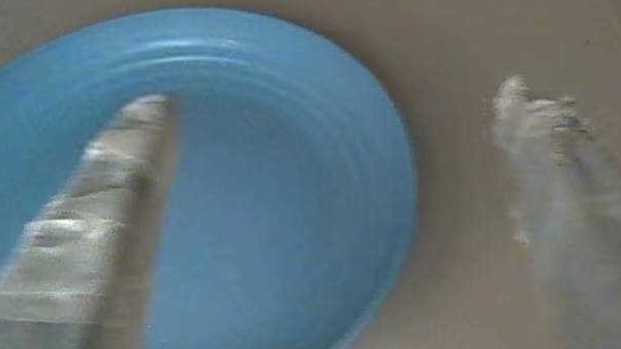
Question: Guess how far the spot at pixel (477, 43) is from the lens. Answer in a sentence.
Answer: From the viewpoint of this photo, the spot at pixel (477, 43) is 32.9 centimetres away.

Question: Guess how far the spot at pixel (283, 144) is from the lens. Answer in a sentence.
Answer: From the viewpoint of this photo, the spot at pixel (283, 144) is 29.3 centimetres away.

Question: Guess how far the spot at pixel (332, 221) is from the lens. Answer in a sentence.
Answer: From the viewpoint of this photo, the spot at pixel (332, 221) is 26.5 centimetres away.

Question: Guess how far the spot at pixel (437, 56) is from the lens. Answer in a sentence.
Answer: From the viewpoint of this photo, the spot at pixel (437, 56) is 32.5 centimetres away.

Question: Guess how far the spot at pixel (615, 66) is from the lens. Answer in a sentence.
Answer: From the viewpoint of this photo, the spot at pixel (615, 66) is 31.3 centimetres away.

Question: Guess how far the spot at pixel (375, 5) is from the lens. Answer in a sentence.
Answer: From the viewpoint of this photo, the spot at pixel (375, 5) is 35.2 centimetres away.

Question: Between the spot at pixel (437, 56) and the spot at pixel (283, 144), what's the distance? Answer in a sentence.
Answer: Measured in 3D, the distance from the spot at pixel (437, 56) to the spot at pixel (283, 144) is 9.3 centimetres.

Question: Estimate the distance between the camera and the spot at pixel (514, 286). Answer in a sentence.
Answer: The estimated depth of the spot at pixel (514, 286) from the camera is 24.5 centimetres.

